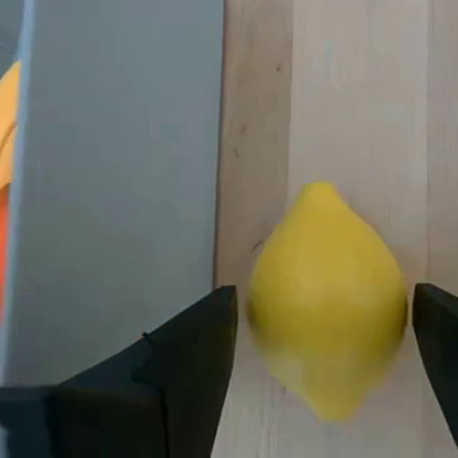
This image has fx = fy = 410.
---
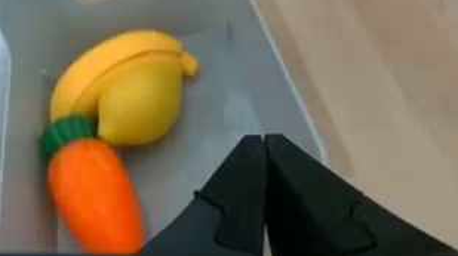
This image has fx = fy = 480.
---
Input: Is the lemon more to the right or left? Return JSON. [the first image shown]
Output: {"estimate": "right"}
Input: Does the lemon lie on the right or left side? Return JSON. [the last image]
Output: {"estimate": "left"}
